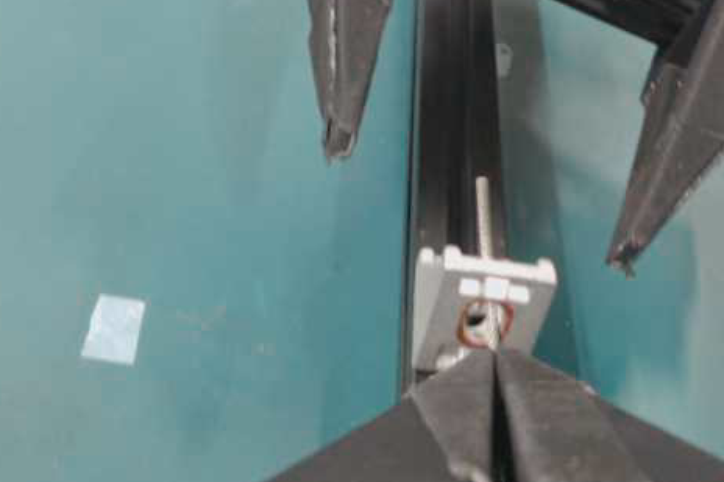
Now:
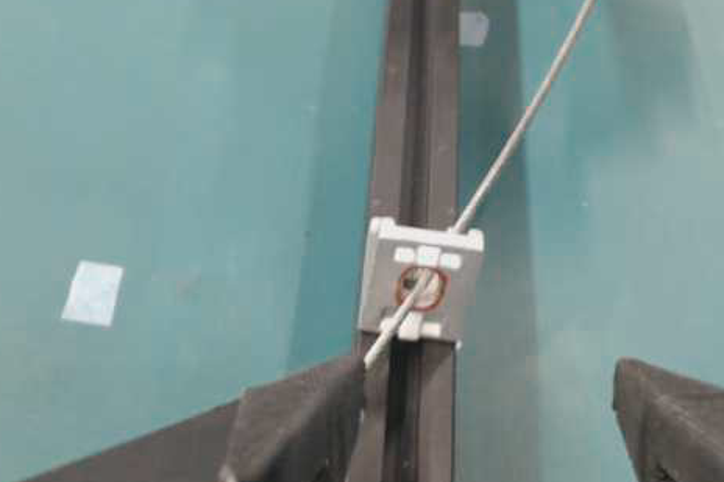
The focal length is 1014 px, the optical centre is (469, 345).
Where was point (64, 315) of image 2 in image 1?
[85, 353]
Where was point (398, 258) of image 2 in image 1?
[463, 290]
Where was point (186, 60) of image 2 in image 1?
[205, 87]
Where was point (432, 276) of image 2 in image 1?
[498, 311]
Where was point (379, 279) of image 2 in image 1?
[442, 314]
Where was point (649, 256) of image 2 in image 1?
[691, 291]
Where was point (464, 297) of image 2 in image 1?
[531, 334]
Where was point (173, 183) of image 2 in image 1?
[196, 214]
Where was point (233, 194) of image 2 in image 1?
[259, 225]
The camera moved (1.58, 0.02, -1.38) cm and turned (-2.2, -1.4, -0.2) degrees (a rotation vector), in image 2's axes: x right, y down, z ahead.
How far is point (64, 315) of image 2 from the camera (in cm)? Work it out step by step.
In image 1: (85, 353)
Lens distortion: small
With the camera's turn undone = (85, 353) rotated by (2.2, 1.4, 0.2) degrees = (113, 313)
Shift in x = 113 - 64 = 49 px
Pixels from centre = 113 - 469 = -356 px
Depth = (focal length × move right - pixels from centre × move ahead) / shift = (1014 × 1.58 - (-356) × (-1.38)) / 49 = (1602.12 - 491.28) / 49 = 1110.84 / 49 = 22.7 cm
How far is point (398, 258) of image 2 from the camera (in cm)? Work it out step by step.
In image 1: (463, 290)
Lens distortion: small
With the camera's turn undone = (463, 290) rotated by (2.2, 1.4, 0.2) degrees = (488, 251)
Shift in x = 488 - 398 = 90 px
Pixels from centre = 488 - 469 = 19 px
Depth = (focal length × move right - pixels from centre × move ahead) / shift = (1014 × 1.58 - 19 × (-1.38)) / 90 = (1602.12 - (-26.22)) / 90 = 1628.34 / 90 = 18.1 cm
